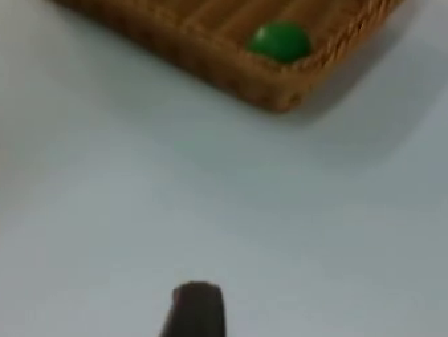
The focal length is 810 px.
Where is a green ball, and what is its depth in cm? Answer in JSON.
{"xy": [281, 41], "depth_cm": 51.8}
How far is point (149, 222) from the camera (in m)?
0.485
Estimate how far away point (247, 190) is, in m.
0.500
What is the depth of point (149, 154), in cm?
52.2
